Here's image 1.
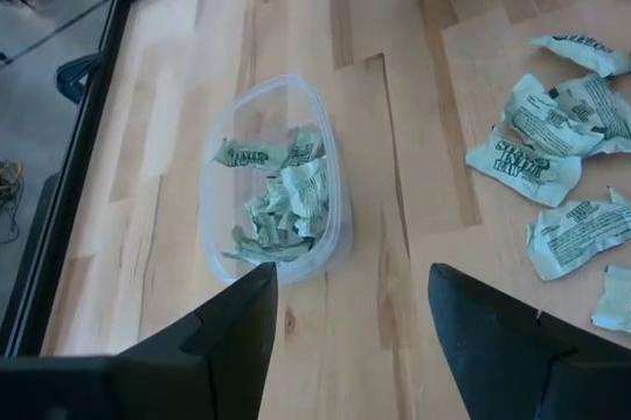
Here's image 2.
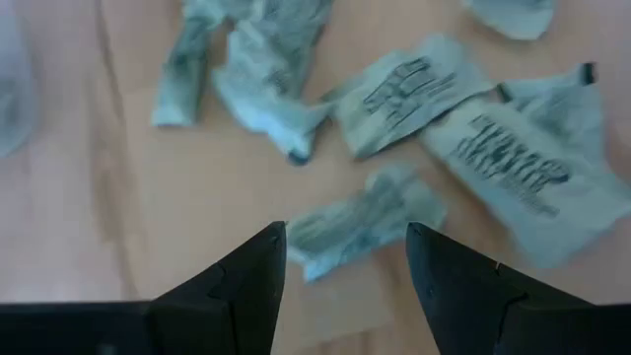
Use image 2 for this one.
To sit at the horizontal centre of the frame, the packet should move left.
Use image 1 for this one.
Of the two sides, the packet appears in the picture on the right.
